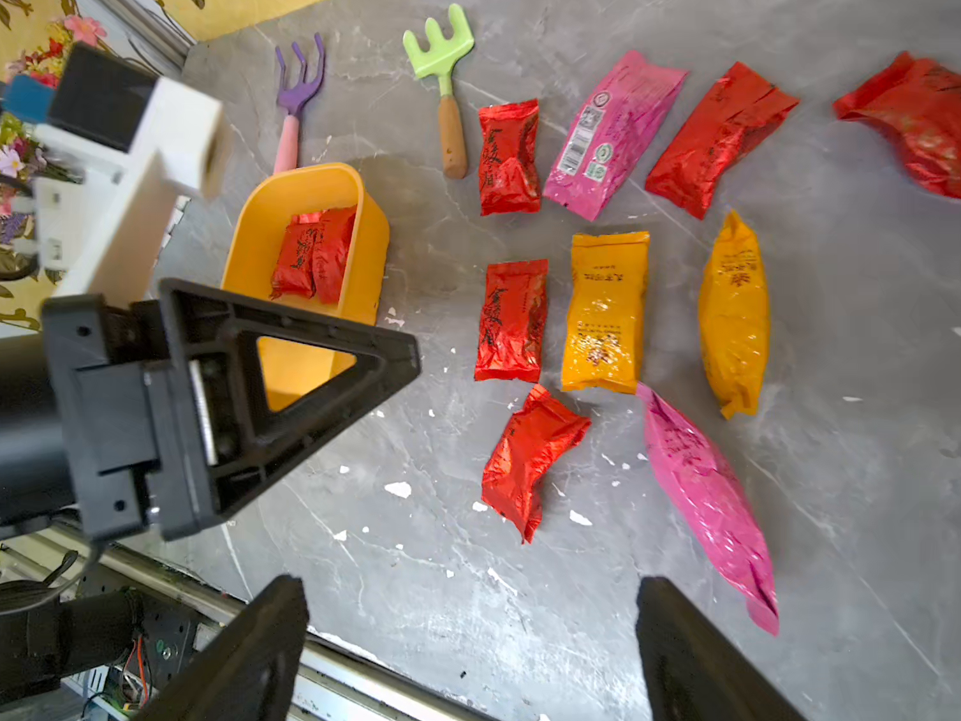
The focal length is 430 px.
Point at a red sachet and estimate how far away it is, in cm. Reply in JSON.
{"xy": [745, 108], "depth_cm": 30.4}
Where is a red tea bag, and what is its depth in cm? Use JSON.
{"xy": [515, 299], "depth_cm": 34.2}
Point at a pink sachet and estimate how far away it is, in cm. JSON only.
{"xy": [694, 472], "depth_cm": 24.7}
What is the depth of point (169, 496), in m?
0.12
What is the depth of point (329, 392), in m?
0.16
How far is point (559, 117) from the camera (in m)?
0.40
